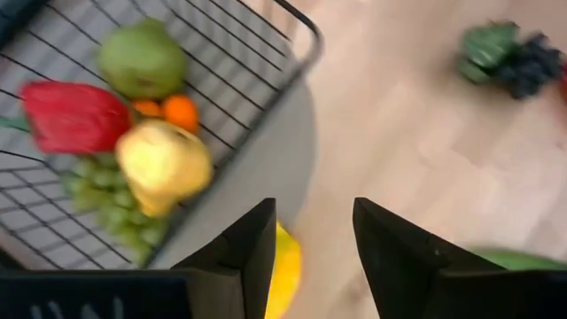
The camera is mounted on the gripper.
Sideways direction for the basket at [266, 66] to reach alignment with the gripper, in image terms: right.
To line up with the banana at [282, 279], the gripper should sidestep left.
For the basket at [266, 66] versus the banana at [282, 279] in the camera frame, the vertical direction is up.
